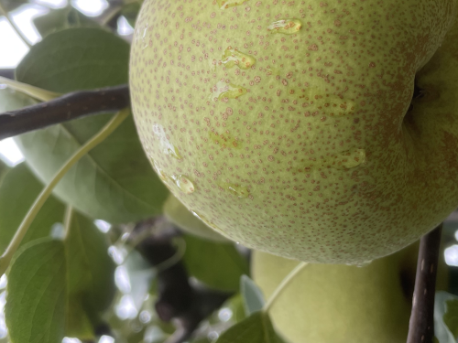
spatial distance the pear seen at 343,305 to the large green leaf seen at 51,146 = 4.8 inches
